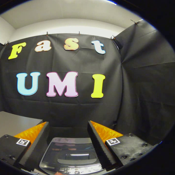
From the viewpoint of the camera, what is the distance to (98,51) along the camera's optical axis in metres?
0.923

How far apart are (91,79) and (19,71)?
2.869 ft

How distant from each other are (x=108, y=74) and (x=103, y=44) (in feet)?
1.746

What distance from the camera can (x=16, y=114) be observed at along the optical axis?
2.077 ft

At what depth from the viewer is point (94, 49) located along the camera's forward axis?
0.912 metres

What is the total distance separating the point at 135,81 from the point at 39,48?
125.1 cm

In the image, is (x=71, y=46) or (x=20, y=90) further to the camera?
(x=71, y=46)

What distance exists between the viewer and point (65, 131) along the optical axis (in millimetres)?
794

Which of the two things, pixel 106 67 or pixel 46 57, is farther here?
pixel 106 67

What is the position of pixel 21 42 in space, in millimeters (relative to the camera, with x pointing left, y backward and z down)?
(898, -646, -809)

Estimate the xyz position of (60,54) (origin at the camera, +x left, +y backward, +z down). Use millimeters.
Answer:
(292, -809, -448)

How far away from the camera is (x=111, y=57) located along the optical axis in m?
0.960

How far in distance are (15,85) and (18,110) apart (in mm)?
374

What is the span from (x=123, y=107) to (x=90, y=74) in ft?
2.054

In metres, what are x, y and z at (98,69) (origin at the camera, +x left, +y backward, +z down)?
(-0.132, -0.905, -0.237)

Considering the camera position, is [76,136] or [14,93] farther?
[76,136]

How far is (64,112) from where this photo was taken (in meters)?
0.806

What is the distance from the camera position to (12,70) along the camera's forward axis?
0.625 m

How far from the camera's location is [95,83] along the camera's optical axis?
890 millimetres

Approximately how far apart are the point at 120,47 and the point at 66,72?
89.3 centimetres

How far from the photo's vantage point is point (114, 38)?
942mm
